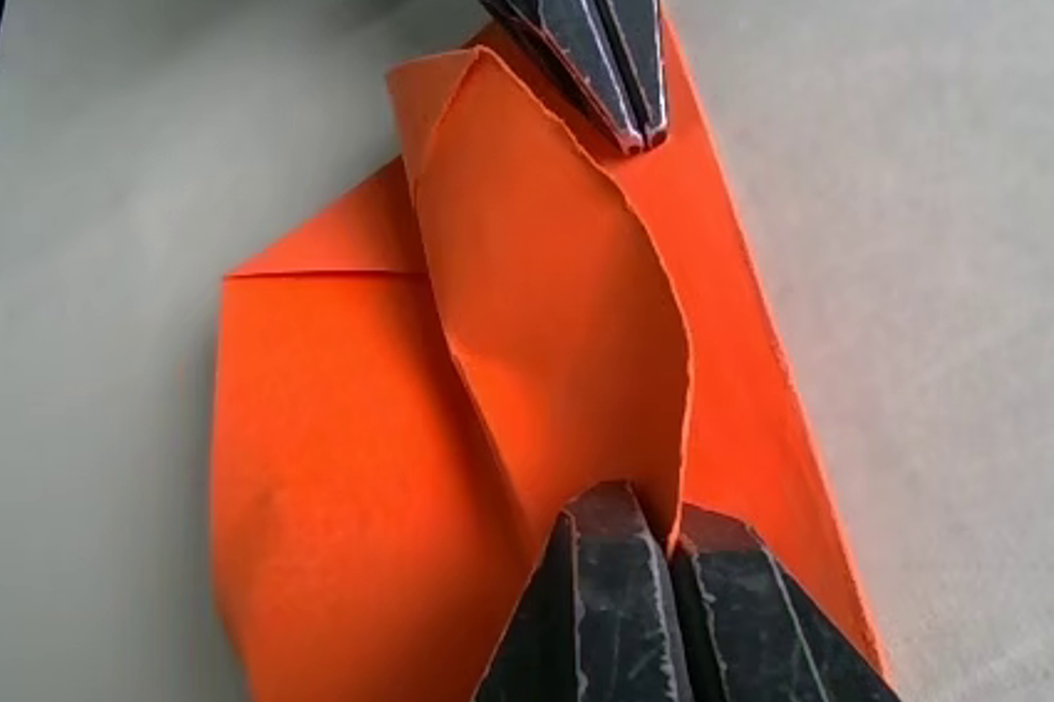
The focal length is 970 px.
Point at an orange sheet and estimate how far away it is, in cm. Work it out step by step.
Location: (522, 323)
Edges: (211, 515), (772, 331)
Size in pixels = √((772 - 211)² + (515 - 331)²) = 590 px
Physical size ≈ 7.5 cm
Depth = focal length · physical size / size in pixels = 970 · 7.5 / 590 = 12.3 cm
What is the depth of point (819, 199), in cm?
12.9
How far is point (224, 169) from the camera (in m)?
0.18
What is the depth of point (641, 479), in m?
0.10
